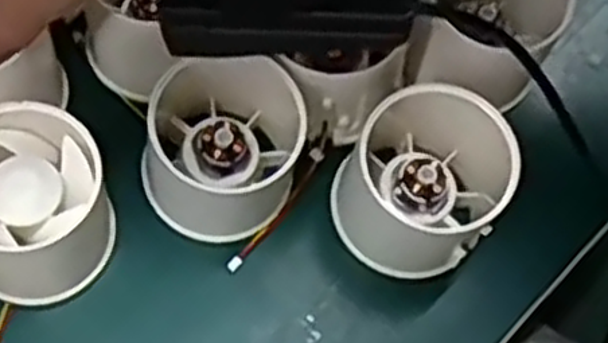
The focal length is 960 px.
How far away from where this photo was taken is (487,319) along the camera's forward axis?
352mm

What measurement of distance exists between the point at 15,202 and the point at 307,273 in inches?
4.25

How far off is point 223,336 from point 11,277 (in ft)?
0.25

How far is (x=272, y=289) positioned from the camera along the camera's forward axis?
0.34 meters

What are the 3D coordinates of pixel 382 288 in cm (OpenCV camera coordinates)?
(2.8, 4.2, 35.3)

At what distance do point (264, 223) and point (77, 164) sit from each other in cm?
7.7

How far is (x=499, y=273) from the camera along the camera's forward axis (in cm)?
35.6

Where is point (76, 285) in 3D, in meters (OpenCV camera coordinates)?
(-0.081, 0.041, 0.337)

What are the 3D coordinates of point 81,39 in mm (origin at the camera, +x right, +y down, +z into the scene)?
(-86, -51, 366)

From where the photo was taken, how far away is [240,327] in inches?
13.27

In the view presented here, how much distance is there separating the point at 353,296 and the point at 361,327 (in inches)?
0.46

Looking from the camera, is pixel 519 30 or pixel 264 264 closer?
pixel 264 264

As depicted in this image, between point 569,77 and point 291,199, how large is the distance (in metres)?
0.12

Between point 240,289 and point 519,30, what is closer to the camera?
point 240,289

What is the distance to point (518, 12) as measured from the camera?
0.38 meters

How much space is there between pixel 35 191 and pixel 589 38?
9.10 inches

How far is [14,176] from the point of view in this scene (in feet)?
1.00

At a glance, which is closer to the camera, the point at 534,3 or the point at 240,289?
the point at 240,289

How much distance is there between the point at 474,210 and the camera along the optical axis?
361mm

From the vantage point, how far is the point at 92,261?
339 mm

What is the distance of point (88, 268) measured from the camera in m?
0.34
